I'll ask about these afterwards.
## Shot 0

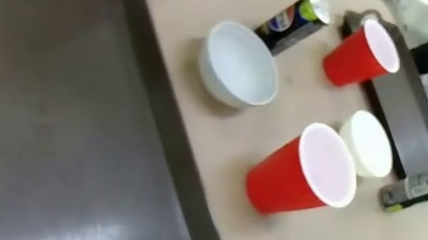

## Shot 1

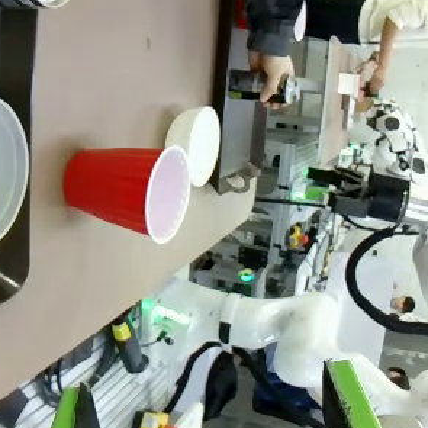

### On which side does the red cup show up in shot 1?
left

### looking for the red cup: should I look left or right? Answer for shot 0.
right

